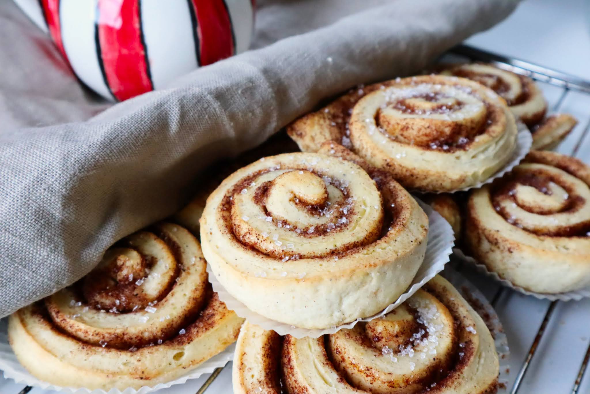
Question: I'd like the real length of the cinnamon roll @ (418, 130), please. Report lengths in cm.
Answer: The estimate for the length of the cinnamon roll @ (418, 130) is 8.7 centimetres.

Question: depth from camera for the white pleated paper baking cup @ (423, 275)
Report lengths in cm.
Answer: The depth of the white pleated paper baking cup @ (423, 275) is 26.5 centimetres.

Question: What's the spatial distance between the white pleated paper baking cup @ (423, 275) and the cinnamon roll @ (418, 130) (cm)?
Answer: A string stretched from the white pleated paper baking cup @ (423, 275) to the cinnamon roll @ (418, 130) would measure 6.3 centimetres.

